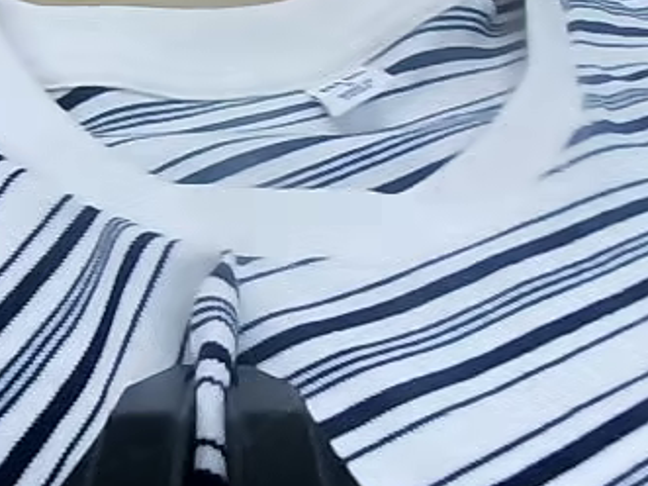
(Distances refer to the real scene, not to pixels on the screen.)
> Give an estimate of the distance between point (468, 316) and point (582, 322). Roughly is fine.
Straight line: 2 centimetres.
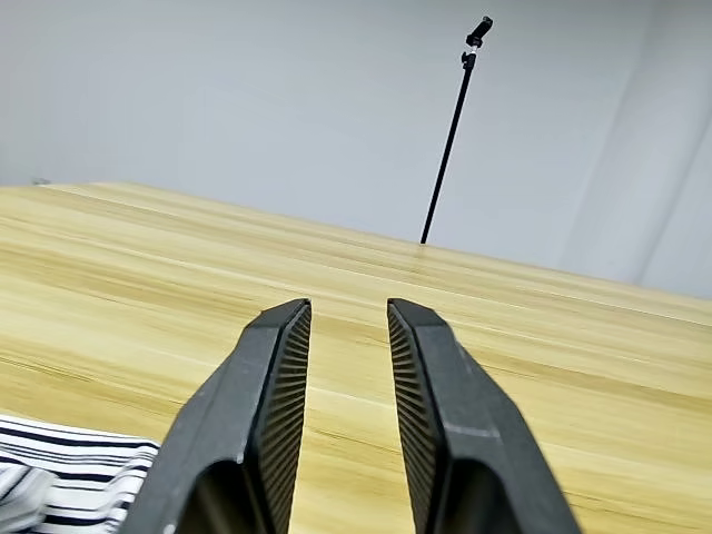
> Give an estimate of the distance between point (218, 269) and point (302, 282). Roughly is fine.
Straight line: 10 centimetres.
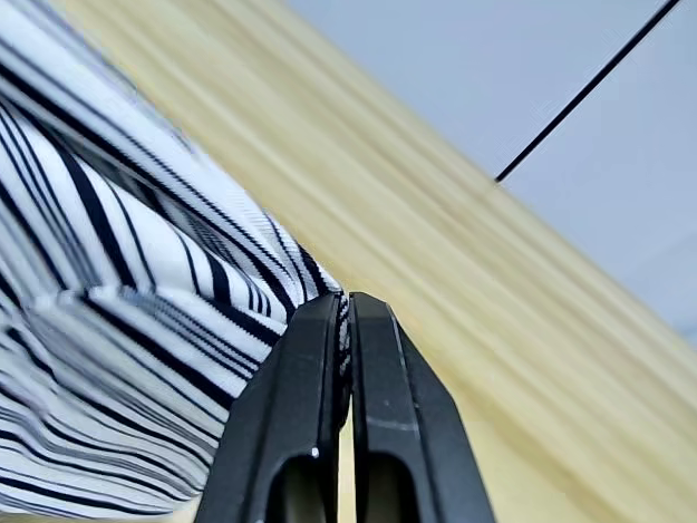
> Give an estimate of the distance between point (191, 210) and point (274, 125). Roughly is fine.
Straight line: 38 centimetres.
